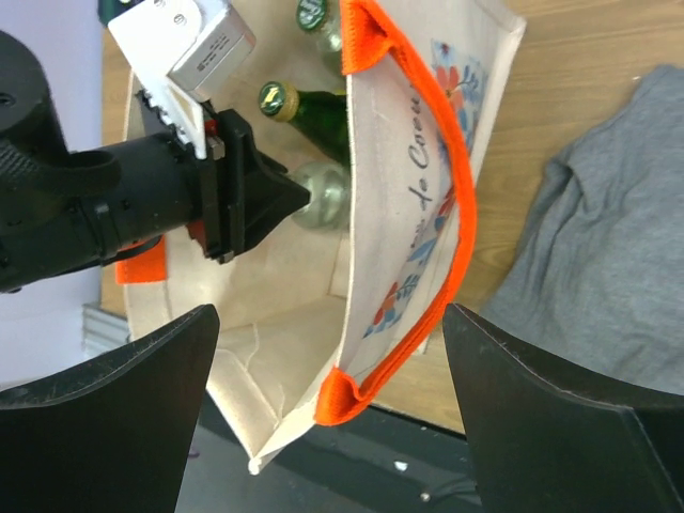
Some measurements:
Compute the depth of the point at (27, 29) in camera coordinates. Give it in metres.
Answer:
around 0.672 metres
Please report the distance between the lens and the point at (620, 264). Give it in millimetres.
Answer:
around 318 millimetres
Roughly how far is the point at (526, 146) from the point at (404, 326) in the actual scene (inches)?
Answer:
around 8.4 inches
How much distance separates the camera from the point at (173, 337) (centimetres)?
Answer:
around 11.3 centimetres
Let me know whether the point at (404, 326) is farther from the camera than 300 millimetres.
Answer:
yes
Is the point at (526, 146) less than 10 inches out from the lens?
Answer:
no
